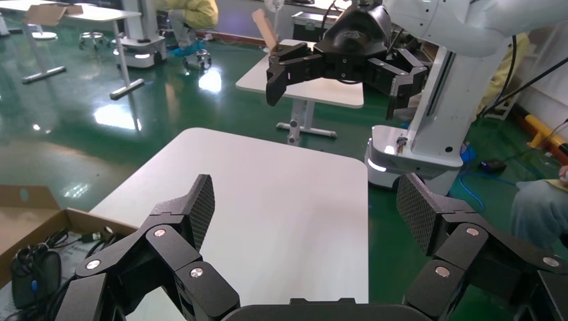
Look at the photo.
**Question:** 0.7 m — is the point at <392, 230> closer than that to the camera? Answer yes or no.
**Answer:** no

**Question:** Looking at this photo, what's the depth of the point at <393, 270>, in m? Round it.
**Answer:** 1.4 m

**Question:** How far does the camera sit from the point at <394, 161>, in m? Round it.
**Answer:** 1.7 m

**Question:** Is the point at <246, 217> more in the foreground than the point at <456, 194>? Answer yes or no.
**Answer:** yes

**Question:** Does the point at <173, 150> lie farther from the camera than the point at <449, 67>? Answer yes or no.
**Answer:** no

